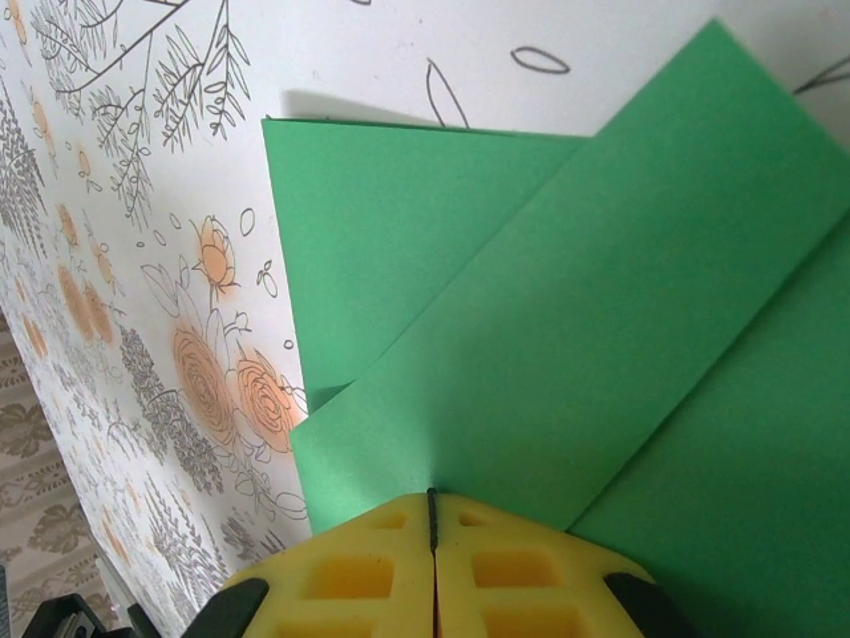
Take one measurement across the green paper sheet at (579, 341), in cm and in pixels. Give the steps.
True size ≈ 2.9 cm
Edges: (486, 247), (659, 422)
Apparent size = √((659 - 486)² + (422 - 247)²) = 246 px
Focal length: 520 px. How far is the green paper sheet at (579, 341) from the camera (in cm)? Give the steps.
Distance = focal length × true size / apparent size = 520 × 2.9 / 246 = 6.1 cm
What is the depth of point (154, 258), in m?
0.157
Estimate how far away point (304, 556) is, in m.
0.068
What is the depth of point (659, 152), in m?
0.049
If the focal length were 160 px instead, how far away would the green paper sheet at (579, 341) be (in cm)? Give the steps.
Distance = focal length × true size / apparent size = 160 × 2.9 / 246 = 1.9 cm
